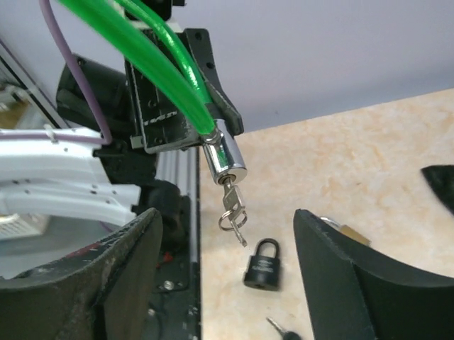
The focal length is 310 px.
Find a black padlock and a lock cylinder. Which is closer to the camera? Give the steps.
Black padlock: pixel (262, 263), depth: about 49.9 cm
Lock cylinder: pixel (223, 154), depth: about 18.5 cm
Depths: 18.5 < 49.9
Closer to the camera: lock cylinder
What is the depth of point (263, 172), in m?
0.654
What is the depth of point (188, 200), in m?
0.635
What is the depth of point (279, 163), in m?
0.659
